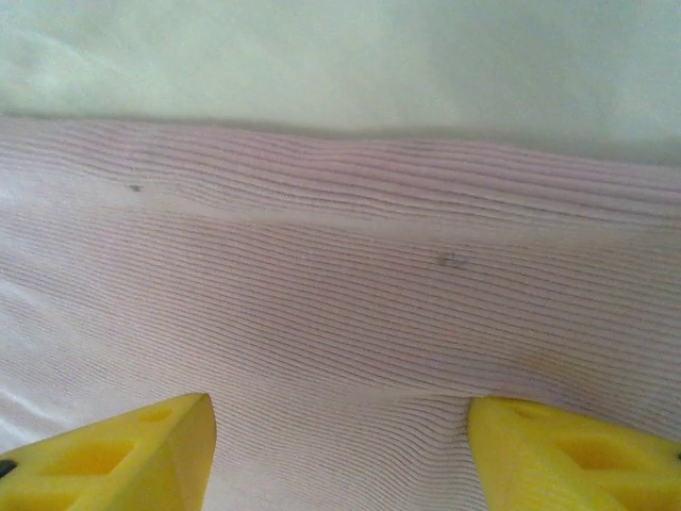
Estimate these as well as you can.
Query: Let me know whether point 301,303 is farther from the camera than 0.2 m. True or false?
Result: False
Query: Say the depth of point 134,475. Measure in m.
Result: Around 0.060 m
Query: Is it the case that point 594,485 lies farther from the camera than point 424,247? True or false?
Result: False
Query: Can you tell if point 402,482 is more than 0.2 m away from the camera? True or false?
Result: False
